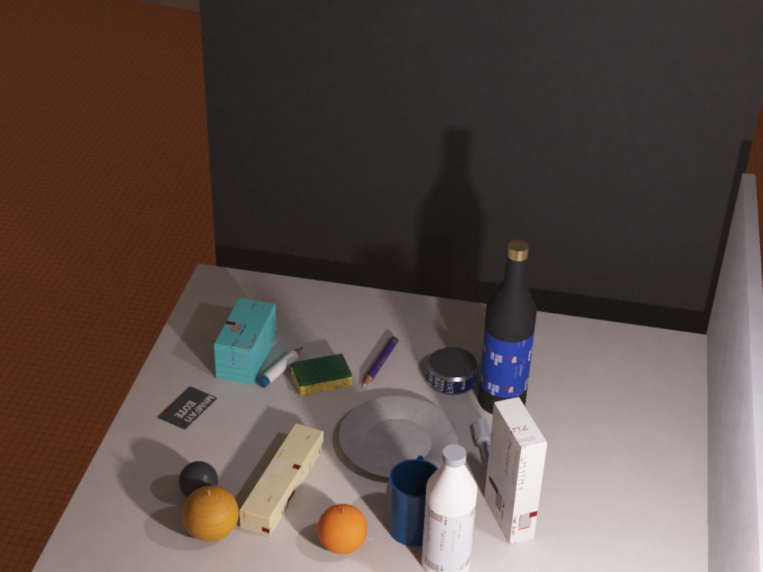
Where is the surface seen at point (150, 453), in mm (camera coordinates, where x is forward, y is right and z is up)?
(1944, -347, -252)

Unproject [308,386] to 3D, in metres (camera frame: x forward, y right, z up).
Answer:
(2.047, -0.115, -0.160)

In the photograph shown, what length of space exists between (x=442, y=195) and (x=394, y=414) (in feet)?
1.535

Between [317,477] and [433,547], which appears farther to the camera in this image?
[317,477]

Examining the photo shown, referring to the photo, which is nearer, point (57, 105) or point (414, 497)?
point (414, 497)

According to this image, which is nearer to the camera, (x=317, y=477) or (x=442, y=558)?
(x=442, y=558)

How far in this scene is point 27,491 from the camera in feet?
9.055

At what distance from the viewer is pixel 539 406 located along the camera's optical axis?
2049 mm

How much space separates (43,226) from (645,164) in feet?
6.389

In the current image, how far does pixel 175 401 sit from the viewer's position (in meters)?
2.036

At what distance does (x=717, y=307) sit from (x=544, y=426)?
1.178ft

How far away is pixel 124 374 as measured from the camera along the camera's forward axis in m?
3.071

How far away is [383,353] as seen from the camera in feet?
6.965

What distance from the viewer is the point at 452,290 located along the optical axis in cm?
241.8

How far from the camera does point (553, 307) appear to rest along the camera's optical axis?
7.858 ft

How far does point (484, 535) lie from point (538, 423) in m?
0.254

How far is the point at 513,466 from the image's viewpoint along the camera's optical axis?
68.61 inches
